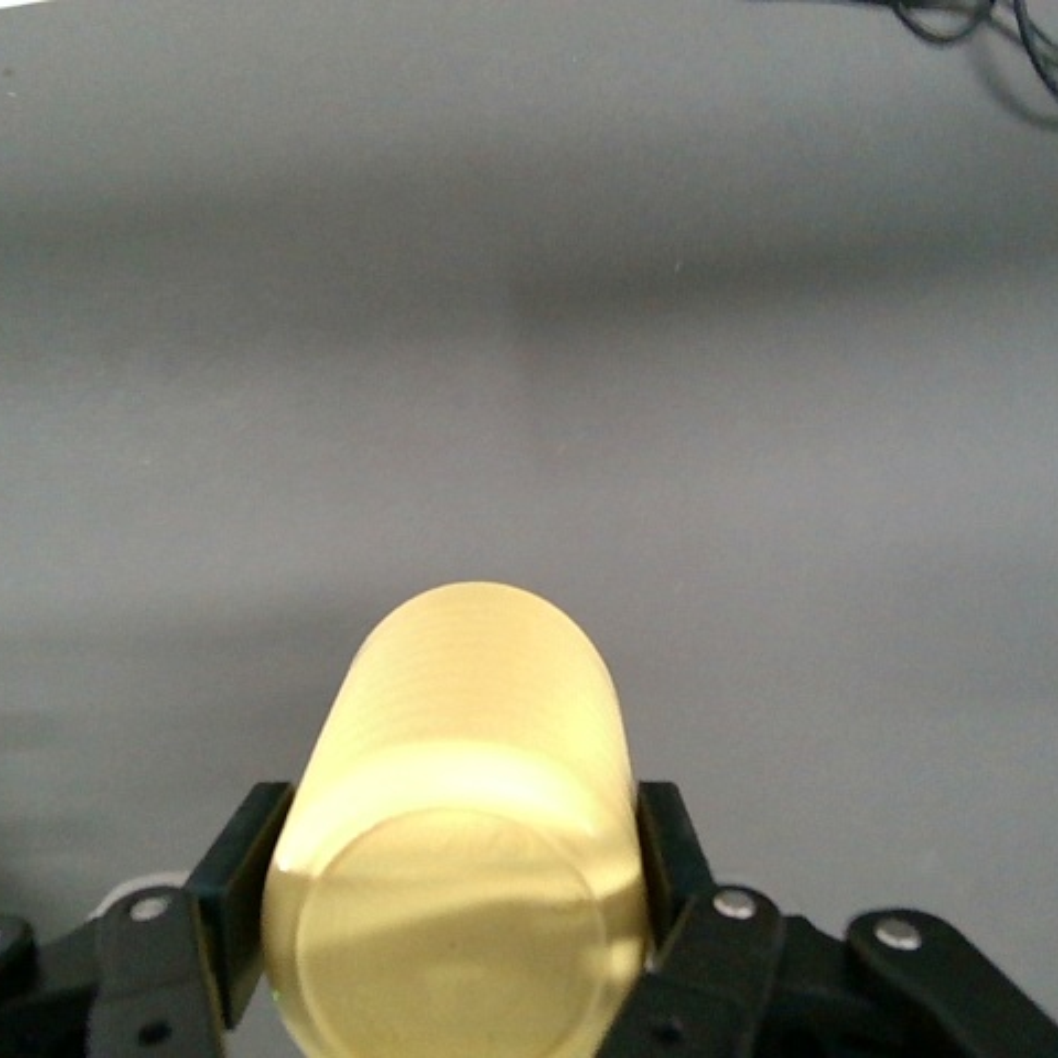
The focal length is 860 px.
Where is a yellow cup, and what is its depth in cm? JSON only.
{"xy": [457, 891], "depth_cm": 12.7}
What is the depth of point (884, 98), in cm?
41.1
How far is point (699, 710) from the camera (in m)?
0.460
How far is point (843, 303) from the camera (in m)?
0.426
